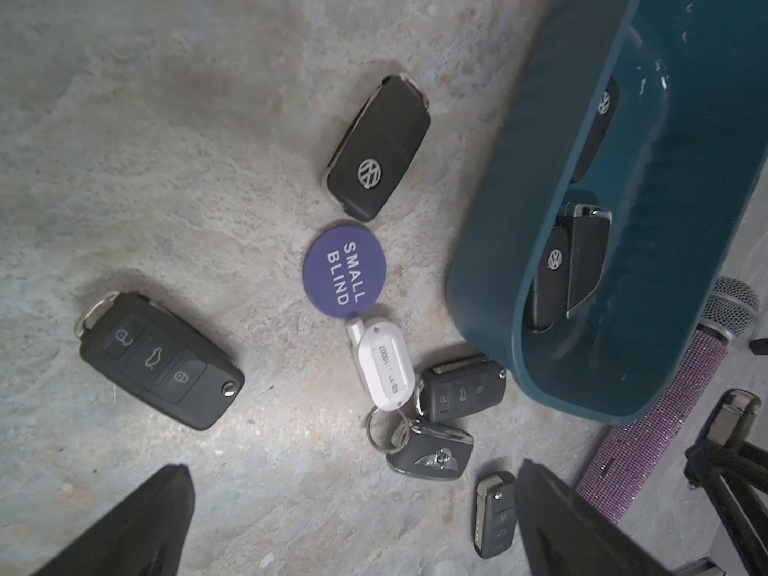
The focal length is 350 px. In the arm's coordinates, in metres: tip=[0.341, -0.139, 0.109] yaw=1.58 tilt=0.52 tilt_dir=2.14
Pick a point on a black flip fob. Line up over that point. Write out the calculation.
Black flip fob: at (160, 353)
Where the gripper would land: (274, 346)
Error right in the image ≈ -0.050 m
Error up in the image ≈ 0.011 m
Image right, in the arm's axes = (cos(yaw), sin(yaw)) = (cos(1.58), sin(1.58)) = (-0.009, 1.000)
Image up, in the arm's axes = (-sin(yaw), cos(yaw)) = (-1.000, -0.009)
Move = error right × image right + error up × image up = -0.050 × (-0.009, 1.000) + 0.011 × (-1.000, -0.009) = (-0.011, -0.050) m
Target = tip + move = (0.341, -0.139) + (-0.011, -0.050) = (0.330, -0.189) m
Distance to move = √((-0.011)² + (-0.050)²) = 0.051 m
Lined up to begin with (within 0.02 m)? 0.051 ≥ 0.02, so no
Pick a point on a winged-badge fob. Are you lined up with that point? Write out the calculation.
Winged-badge fob: at (433, 450)
Where the gripper would land: (274, 346)
Error right in the image ≈ 0.090 m
Error up in the image ≈ -0.074 m
Image right, in the arm's axes = (cos(yaw), sin(yaw)) = (cos(1.58), sin(1.58)) = (-0.009, 1.000)
Image up, in the arm's axes = (-sin(yaw), cos(yaw)) = (-1.000, -0.009)
Move = error right × image right + error up × image up = 0.090 × (-0.009, 1.000) + (-0.074) × (-1.000, -0.009) = (0.073, 0.091) m
Target = tip + move = (0.341, -0.139) + (0.073, 0.091) = (0.414, -0.048) m
Distance to move = √(0.073² + 0.091²) = 0.117 m
Lined up (within 0.02 m)? 0.117 ≥ 0.02, so no
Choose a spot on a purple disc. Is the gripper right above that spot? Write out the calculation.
Purple disc: at (345, 273)
Where the gripper would land: (274, 346)
Error right in the image ≈ 0.037 m
Error up in the image ≈ 0.033 m
Image right, in the arm's axes = (cos(yaw), sin(yaw)) = (cos(1.58), sin(1.58)) = (-0.009, 1.000)
Image up, in the arm's axes = (-sin(yaw), cos(yaw)) = (-1.000, -0.009)
Move = error right × image right + error up × image up = 0.037 × (-0.009, 1.000) + 0.033 × (-1.000, -0.009) = (-0.033, 0.037) m
Target = tip + move = (0.341, -0.139) + (-0.033, 0.037) = (0.308, -0.102) m
Distance to move = √((-0.033)² + 0.037²) = 0.050 m
Lined up (within 0.02 m)? 0.050 ≥ 0.02, so no
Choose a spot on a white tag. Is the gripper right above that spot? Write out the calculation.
White tag: at (383, 368)
Where the gripper would land: (274, 346)
Error right in the image ≈ 0.057 m
Error up in the image ≈ -0.019 m
Image right, in the arm's axes = (cos(yaw), sin(yaw)) = (cos(1.58), sin(1.58)) = (-0.009, 1.000)
Image up, in the arm's axes = (-sin(yaw), cos(yaw)) = (-1.000, -0.009)
Move = error right × image right + error up × image up = 0.057 × (-0.009, 1.000) + (-0.019) × (-1.000, -0.009) = (0.018, 0.057) m
Target = tip + move = (0.341, -0.139) + (0.018, 0.057) = (0.359, -0.082) m
Distance to move = √(0.018² + 0.057²) = 0.060 m
Lined up (within 0.02 m)? 0.060 ≥ 0.02, so no
